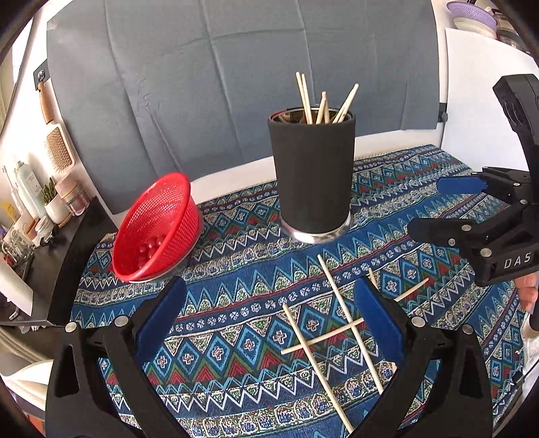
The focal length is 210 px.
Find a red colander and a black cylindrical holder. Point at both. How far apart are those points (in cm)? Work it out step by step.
Red colander: at (165, 210), depth ≈ 34.2 cm
Black cylindrical holder: at (313, 157), depth ≈ 21.0 cm
Gap in the image plane ≈ 23.8 cm
Depth gap = 34.2 − 21.0 = 13.2 cm
Distance = √(gap in the image plane² + depth gap²) = √(23.8² + 13.2²) = 27.2 cm
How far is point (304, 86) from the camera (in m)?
0.24
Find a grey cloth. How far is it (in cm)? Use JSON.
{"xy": [161, 87], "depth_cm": 31.6}
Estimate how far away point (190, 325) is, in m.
0.22
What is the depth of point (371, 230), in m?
0.28
